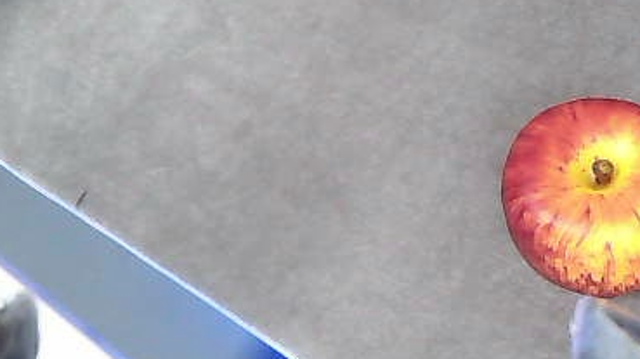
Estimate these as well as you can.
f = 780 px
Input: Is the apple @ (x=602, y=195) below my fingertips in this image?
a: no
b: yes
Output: a
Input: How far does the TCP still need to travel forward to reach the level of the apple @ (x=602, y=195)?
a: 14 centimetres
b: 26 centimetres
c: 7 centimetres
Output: a
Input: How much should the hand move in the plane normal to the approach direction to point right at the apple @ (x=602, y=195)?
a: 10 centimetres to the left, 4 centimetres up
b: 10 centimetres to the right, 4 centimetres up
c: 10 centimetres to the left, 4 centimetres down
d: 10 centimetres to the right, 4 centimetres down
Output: d
